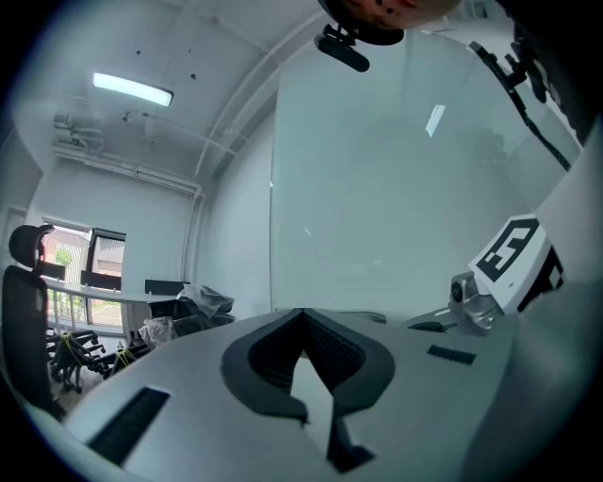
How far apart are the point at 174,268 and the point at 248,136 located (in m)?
2.822

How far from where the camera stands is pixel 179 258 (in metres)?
2.213

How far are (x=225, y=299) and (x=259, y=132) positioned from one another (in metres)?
2.456

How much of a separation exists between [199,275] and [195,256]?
1.253 feet

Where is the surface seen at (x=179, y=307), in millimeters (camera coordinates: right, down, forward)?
(-1004, 544, 885)

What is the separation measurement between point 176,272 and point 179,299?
6.011ft

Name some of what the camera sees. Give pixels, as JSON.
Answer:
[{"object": "glass door", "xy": [395, 188]}]

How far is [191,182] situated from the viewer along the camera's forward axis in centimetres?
229.9

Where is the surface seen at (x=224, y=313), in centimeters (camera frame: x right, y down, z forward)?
(-68.3, 64.3, 108.1)

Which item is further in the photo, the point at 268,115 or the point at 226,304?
the point at 268,115

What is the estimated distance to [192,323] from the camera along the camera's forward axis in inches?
35.02

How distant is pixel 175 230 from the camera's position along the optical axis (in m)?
2.247

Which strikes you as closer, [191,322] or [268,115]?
[191,322]

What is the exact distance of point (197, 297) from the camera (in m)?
0.883

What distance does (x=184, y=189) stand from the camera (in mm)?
2309

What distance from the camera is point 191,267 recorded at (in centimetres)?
232.4

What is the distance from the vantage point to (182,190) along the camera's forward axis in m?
2.333
